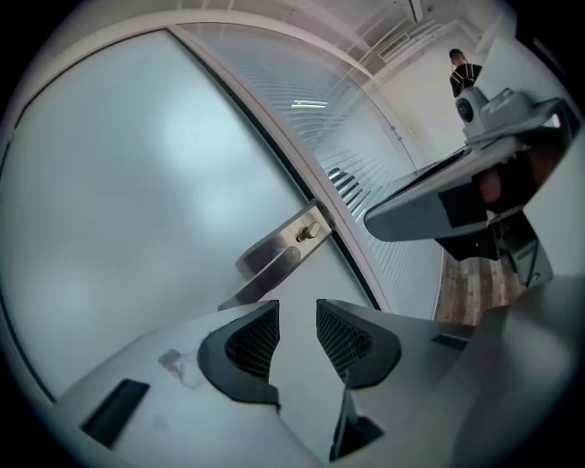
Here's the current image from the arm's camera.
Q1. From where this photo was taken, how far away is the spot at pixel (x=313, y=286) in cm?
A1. Estimated at 24.9cm.

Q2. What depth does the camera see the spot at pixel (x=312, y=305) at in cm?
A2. About 24.5cm.

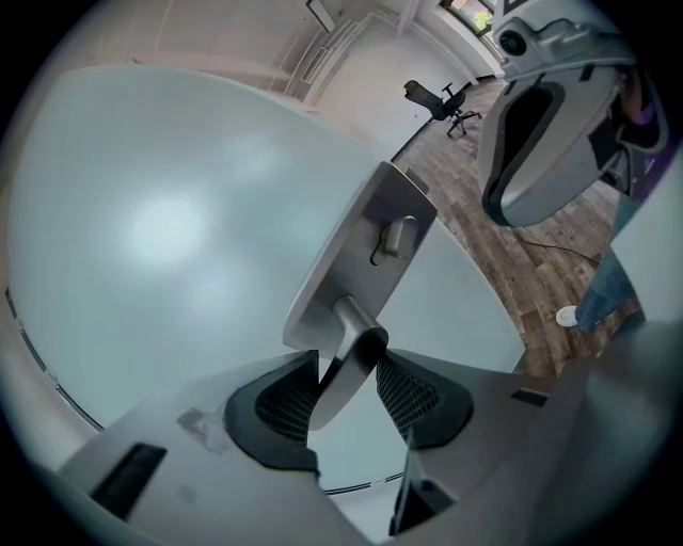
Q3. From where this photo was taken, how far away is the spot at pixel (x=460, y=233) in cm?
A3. Estimated at 115.4cm.

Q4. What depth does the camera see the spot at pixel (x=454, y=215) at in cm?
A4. About 128.1cm.

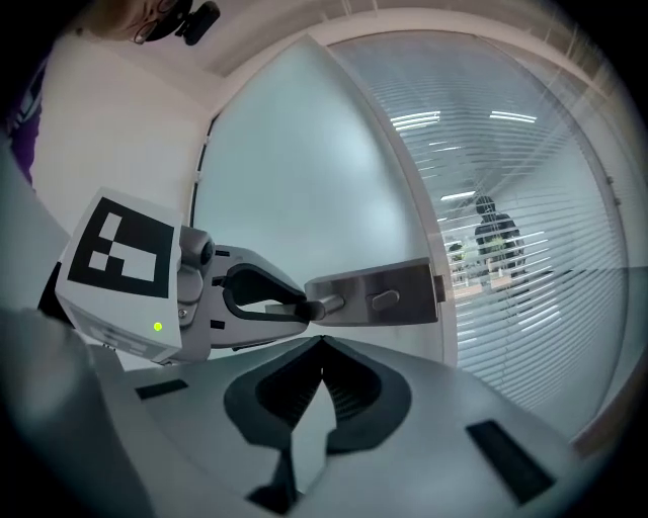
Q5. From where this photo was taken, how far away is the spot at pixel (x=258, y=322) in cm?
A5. Estimated at 12.1cm.

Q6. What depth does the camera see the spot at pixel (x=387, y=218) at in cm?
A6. About 33.3cm.

